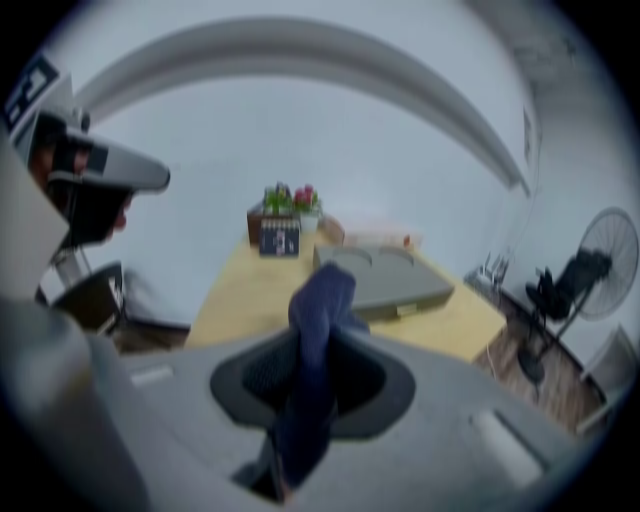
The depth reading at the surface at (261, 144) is 45.4 cm.
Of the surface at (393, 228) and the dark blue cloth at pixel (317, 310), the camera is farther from the surface at (393, 228).
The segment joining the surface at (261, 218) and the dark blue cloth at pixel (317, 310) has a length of 35.0 cm.
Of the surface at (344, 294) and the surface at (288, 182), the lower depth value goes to the surface at (344, 294).
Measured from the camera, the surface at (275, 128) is 43.8 cm away.
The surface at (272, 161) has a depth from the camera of 49.0 cm.
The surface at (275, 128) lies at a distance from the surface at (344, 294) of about 60.7 cm.
